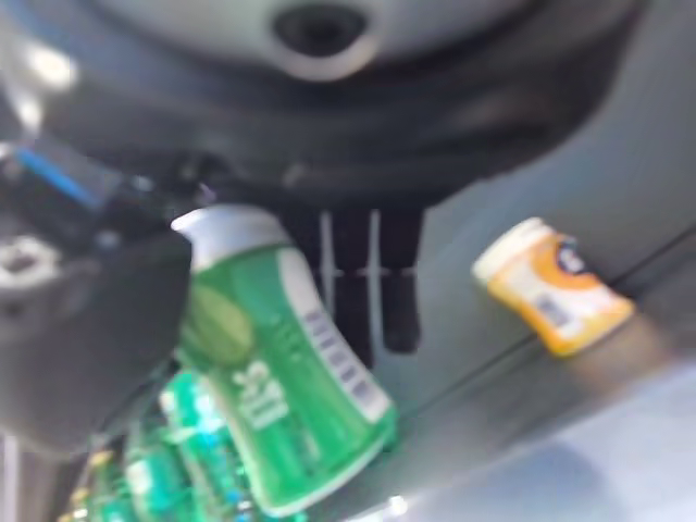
1. From the camera, how far is the point at (x=465, y=472)?
It's 14.8cm away.
2. How far from the camera would you say the point at (x=51, y=238) is?
I'd say 4.4cm.
3. Can you tell how much farther the camera is from the point at (x=650, y=139) than from the point at (x=537, y=502)?
Estimated 11.4cm.
